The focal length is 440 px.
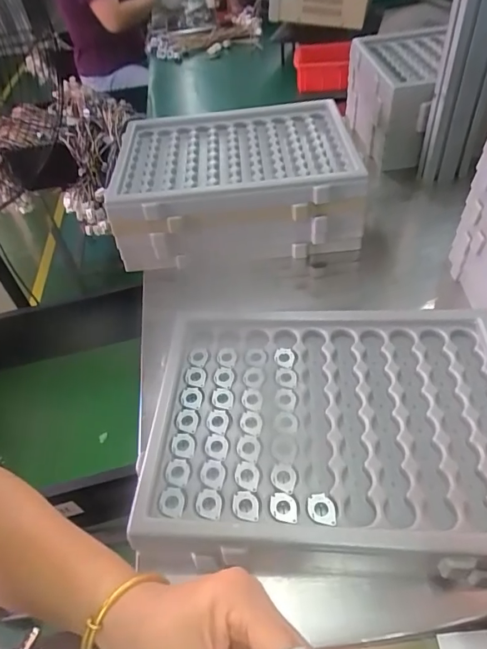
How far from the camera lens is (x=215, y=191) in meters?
0.66

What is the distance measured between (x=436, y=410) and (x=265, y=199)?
37.9 cm

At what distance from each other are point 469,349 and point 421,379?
81 mm

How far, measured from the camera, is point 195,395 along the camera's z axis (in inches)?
20.10

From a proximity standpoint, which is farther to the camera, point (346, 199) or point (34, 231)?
point (34, 231)

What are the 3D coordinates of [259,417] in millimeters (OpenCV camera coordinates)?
(18, 102, 486)

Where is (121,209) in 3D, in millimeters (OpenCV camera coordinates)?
(-185, -174, 669)

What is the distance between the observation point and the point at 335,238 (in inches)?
28.65

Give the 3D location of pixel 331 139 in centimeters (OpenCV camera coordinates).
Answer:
(15.6, -32.7, 77.7)

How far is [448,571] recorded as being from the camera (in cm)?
38.2

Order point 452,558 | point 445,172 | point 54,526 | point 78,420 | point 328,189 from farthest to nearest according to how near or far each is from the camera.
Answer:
point 78,420
point 445,172
point 328,189
point 452,558
point 54,526

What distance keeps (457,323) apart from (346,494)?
26.6 cm

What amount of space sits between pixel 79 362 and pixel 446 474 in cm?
81.0

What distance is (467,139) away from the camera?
83.4 centimetres

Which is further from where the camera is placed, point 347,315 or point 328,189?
point 328,189

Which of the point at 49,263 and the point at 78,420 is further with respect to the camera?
the point at 49,263

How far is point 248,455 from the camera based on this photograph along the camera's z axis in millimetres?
456

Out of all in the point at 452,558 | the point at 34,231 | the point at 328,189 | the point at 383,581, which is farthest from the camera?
the point at 34,231

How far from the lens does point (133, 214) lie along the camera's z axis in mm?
669

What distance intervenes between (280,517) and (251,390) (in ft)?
0.48

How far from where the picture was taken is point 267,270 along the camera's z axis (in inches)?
30.19

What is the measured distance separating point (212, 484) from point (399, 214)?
737 mm

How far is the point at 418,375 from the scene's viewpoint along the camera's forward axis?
0.52 m
